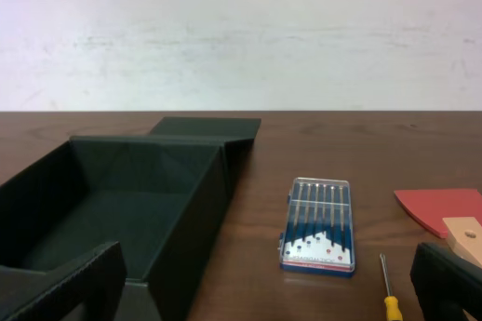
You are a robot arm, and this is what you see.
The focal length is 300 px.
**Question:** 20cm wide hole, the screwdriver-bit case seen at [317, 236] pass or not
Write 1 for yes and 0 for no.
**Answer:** 1

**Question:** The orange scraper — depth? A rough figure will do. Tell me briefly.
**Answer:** Roughly 33cm.

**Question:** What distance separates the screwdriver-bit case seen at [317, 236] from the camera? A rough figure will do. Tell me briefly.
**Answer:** 31cm or so.

